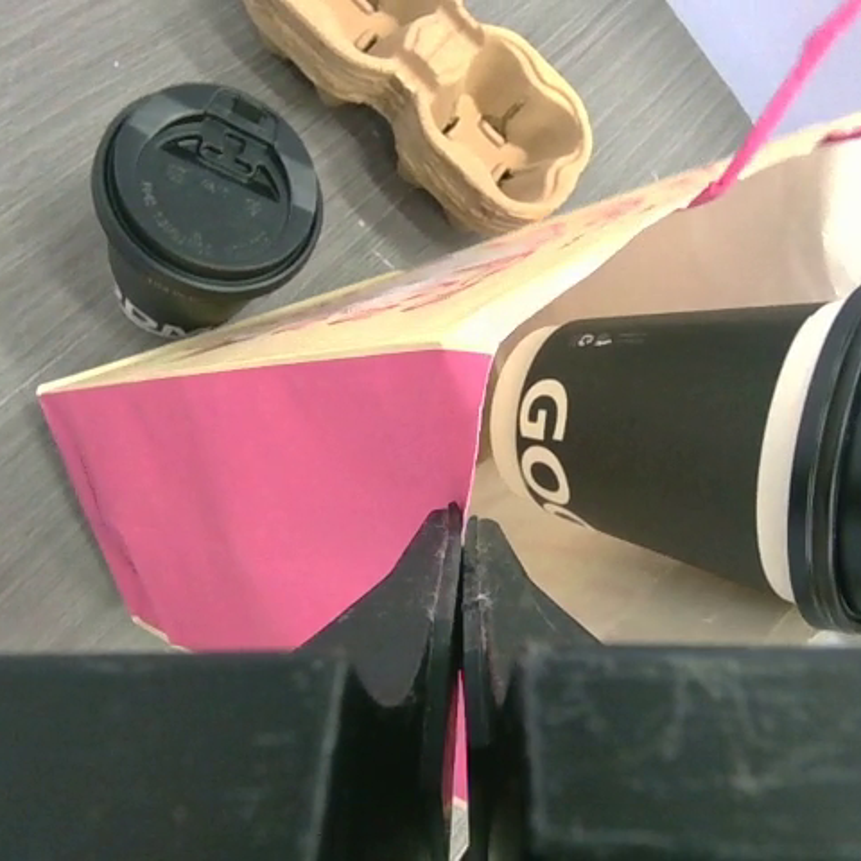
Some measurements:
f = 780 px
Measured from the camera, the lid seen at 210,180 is 12.0 inches away.
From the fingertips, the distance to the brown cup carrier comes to 15.7 inches.
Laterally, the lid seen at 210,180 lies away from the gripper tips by 3.9 inches to the left.
